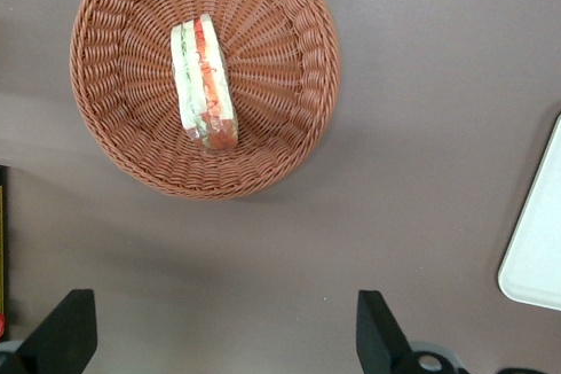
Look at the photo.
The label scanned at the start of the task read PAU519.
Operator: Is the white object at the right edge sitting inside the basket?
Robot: No, it is lying apart from the basket.
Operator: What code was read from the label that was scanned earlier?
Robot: PAU519
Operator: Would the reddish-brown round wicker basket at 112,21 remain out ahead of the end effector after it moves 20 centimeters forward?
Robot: yes
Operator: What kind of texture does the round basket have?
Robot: A woven wicker texture
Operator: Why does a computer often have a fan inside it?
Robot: A fan moves air through the computer to keep its parts from overheating.
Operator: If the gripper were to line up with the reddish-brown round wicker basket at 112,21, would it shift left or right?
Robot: With the gripper as reference, the reddish-brown round wicker basket at 112,21 sits to the left.
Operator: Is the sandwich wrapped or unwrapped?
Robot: The sandwich is wrapped in clear plastic.
